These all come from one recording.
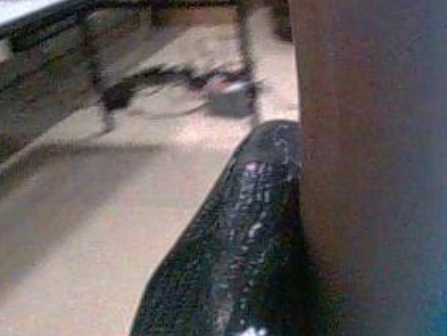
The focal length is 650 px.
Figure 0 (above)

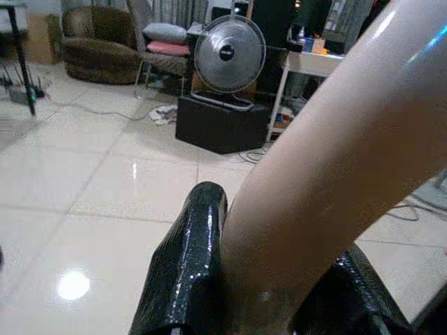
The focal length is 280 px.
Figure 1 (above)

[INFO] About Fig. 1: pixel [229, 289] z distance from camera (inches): 2.4
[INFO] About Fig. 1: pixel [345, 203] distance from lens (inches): 2.5
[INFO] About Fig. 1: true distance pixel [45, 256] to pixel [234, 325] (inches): 42.0
